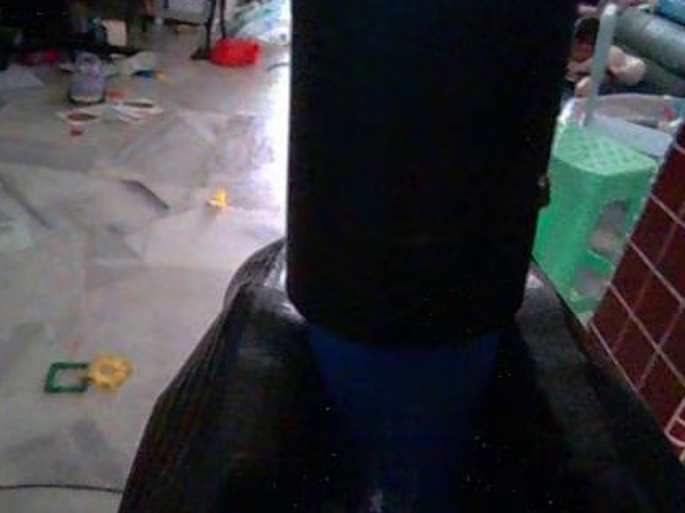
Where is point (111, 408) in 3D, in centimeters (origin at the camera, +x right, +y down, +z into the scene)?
(-40.7, 26.6, 113.9)

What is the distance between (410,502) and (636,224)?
630 mm

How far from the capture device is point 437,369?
6.4 cm

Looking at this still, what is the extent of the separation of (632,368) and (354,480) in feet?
2.03

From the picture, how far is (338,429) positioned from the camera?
0.229 ft

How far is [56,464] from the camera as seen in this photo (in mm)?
1030

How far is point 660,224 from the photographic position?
602 mm

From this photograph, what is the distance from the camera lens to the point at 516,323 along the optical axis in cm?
7.2

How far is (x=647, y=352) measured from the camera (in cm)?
60.4

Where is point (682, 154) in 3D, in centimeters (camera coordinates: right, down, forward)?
(29.8, -9.0, 58.0)

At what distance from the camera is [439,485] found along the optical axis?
7.3 cm

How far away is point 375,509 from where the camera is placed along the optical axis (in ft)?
0.24

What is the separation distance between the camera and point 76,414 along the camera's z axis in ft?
3.66

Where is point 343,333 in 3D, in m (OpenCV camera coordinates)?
(0.000, 0.007, 0.064)
